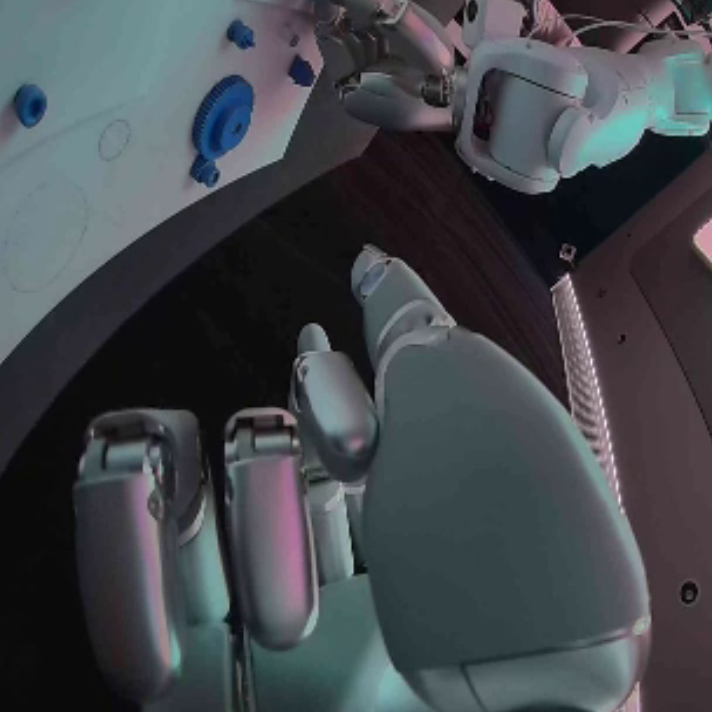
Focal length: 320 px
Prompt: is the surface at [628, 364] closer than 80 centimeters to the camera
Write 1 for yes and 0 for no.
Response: 0

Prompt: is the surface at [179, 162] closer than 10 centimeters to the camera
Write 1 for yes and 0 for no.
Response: 0

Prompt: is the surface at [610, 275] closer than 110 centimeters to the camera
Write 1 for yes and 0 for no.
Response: 0

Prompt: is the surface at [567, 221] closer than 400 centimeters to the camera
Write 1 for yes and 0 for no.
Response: 1

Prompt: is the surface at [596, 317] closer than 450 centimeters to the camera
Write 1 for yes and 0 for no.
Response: 1

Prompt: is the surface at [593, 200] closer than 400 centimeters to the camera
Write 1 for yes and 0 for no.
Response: 1

